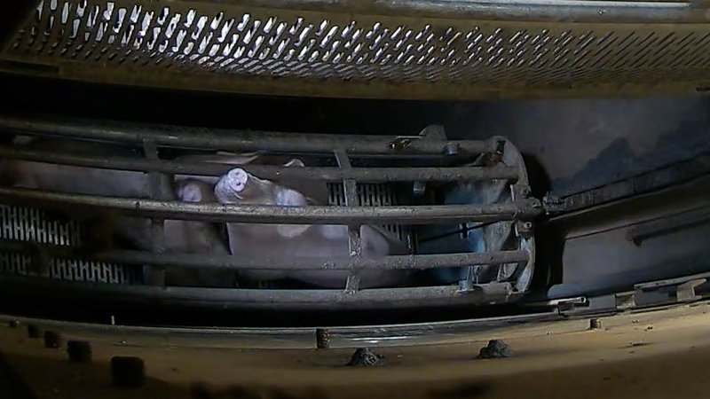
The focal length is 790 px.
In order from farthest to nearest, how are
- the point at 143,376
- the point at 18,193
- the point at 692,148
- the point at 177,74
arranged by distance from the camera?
1. the point at 692,148
2. the point at 18,193
3. the point at 177,74
4. the point at 143,376

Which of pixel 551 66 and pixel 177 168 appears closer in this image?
pixel 551 66

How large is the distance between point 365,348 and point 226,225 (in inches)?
17.8

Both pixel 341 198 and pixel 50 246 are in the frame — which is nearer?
pixel 50 246

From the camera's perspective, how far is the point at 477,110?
5.71ft

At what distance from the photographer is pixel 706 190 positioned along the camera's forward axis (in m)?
1.36

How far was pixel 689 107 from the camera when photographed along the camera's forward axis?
1403 millimetres

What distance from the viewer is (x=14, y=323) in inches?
42.8

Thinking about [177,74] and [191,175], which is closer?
[177,74]

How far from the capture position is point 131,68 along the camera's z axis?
34.6 inches

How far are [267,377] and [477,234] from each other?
0.85 m

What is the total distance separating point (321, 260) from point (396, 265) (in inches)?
4.9

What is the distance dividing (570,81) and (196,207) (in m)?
0.57

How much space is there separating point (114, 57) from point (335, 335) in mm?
636

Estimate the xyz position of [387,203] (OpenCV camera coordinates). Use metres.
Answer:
(0.06, 0.01, 1.59)

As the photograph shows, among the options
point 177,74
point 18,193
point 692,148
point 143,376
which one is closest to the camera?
point 143,376

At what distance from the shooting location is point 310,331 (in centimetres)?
137

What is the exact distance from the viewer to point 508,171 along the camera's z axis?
1.50 metres

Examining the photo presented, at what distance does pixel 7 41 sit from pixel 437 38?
42cm

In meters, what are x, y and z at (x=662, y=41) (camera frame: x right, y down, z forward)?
(0.34, -0.17, 0.87)

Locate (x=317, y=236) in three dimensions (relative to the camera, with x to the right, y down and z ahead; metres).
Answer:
(-0.07, 0.07, 1.44)

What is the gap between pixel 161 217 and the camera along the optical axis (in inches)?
47.6

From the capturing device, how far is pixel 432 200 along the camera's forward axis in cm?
161
